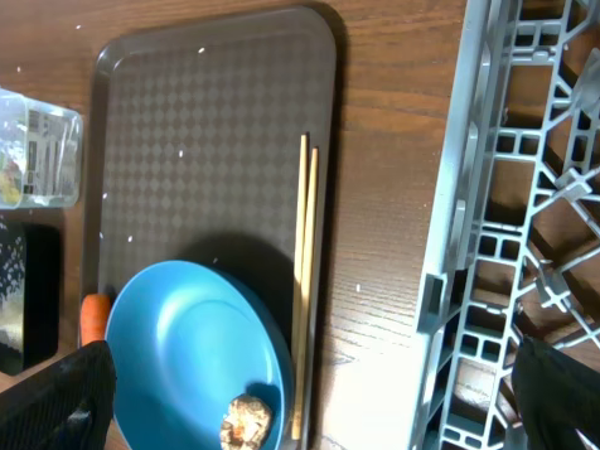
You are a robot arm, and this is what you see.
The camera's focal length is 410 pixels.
Left of the end effector or right of it, where's the bowl @ (193, 335)? Format: JSON
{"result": "left"}

Looking at this photo, what's the depth of the bowl @ (193, 335)? [cm] No need to be exact. Format: JSON
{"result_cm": 39}

